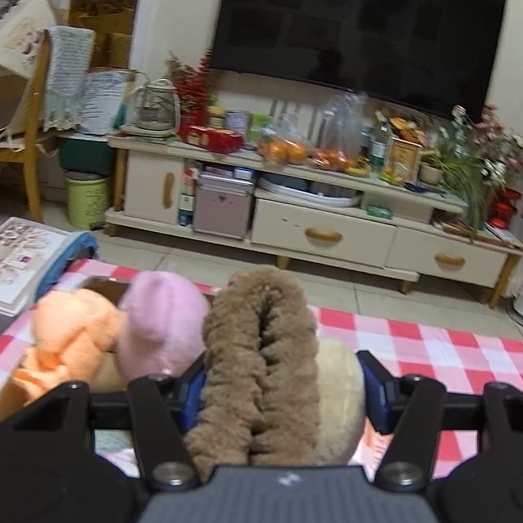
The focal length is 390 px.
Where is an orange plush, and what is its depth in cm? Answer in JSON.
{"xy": [69, 335], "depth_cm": 24.1}
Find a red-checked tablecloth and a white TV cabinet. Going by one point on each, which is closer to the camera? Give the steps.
Red-checked tablecloth: at (441, 346), depth ≈ 53.3 cm
White TV cabinet: at (318, 211), depth ≈ 138.5 cm
Comparison: 53.3 < 138.5
Closer: red-checked tablecloth
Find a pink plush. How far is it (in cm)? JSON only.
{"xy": [161, 325], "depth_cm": 26.1}
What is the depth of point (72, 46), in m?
1.180
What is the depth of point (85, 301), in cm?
26.0
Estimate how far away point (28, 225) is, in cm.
60.0
